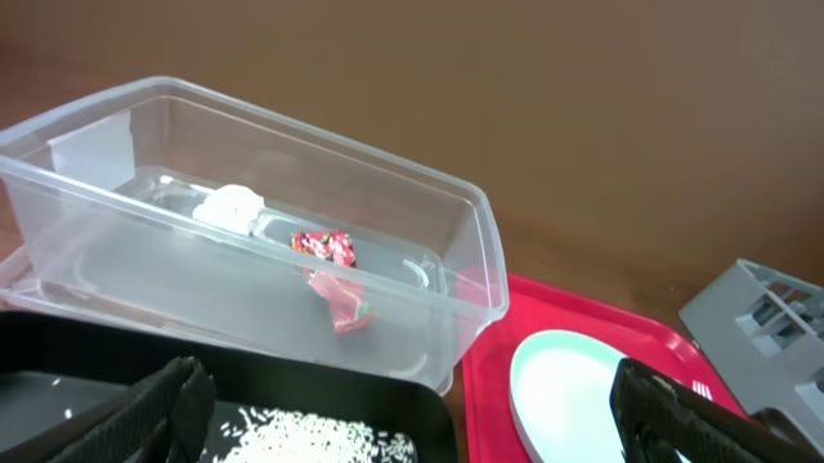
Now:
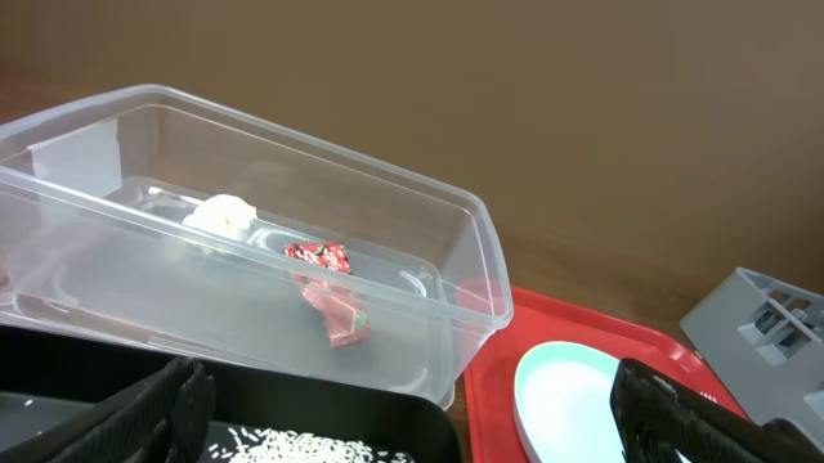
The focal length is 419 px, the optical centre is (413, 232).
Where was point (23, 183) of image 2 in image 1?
[42, 178]
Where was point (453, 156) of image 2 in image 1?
[459, 144]
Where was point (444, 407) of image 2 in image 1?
[442, 392]
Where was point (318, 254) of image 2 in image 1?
[324, 242]
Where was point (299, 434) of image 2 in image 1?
[304, 414]
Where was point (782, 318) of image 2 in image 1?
[779, 310]
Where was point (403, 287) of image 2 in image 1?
[405, 279]
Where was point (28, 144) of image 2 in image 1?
[48, 139]
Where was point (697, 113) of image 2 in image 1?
[704, 104]
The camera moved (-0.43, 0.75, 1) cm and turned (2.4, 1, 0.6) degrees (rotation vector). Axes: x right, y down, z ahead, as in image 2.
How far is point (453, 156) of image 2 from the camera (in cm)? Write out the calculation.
Match in image 1: (459, 144)
Lens distortion: small
Without the rotation = (459, 144) rotated by (-2.4, -1, -0.6) degrees = (450, 162)
Disparity in y = 162 − 156 = 6 px, too small to triangulate
Depth ≈ 60.1 cm
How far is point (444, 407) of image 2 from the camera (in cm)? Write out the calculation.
Match in image 1: (442, 392)
Lens distortion: small
Without the rotation = (442, 392) rotated by (-2.4, -1, -0.6) degrees = (437, 412)
Disparity in x = 437 − 444 = -7 px, too small to triangulate
Depth ≈ 29.7 cm
